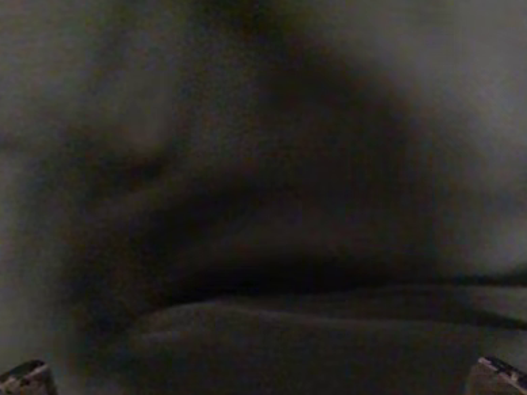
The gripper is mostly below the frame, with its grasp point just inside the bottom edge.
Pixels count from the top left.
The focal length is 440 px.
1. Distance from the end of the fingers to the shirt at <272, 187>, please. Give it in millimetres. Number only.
73
